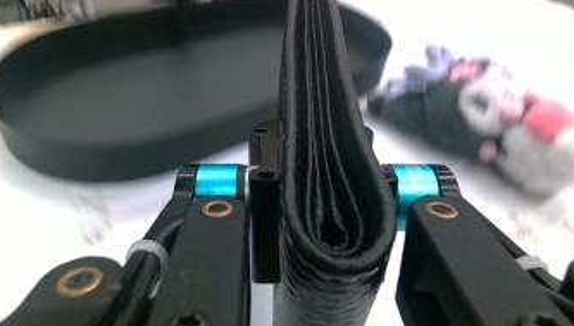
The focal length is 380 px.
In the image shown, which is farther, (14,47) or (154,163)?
(14,47)

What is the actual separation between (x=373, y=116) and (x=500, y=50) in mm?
211

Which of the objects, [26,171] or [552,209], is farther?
[552,209]

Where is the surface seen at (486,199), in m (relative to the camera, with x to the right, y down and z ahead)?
(0.119, 0.021, 0.228)

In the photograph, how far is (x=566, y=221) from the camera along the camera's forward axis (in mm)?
222

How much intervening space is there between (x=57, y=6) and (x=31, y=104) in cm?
178.1

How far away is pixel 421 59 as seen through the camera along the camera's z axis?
0.354m

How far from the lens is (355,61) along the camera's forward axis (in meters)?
0.327

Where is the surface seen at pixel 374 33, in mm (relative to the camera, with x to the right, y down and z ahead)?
(77, -114, 328)

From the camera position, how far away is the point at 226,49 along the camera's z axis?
12.56 inches

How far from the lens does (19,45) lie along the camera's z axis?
239 mm

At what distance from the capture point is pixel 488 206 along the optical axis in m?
0.223

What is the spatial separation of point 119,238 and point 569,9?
637 mm

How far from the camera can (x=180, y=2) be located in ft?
0.962

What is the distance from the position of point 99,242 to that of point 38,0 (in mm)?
1957

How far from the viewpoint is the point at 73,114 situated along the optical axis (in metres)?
0.235

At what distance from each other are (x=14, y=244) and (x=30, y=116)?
98mm

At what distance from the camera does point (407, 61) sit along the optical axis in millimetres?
347

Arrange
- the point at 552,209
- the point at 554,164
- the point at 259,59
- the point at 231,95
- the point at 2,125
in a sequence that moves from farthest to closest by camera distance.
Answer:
the point at 259,59
the point at 231,95
the point at 552,209
the point at 554,164
the point at 2,125

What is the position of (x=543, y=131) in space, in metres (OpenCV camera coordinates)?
(0.141, -0.017, 0.209)

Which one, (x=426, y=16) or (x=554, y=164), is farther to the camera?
(x=426, y=16)

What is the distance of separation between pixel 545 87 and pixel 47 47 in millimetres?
415

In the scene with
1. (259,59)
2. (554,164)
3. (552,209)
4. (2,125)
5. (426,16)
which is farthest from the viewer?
(426,16)
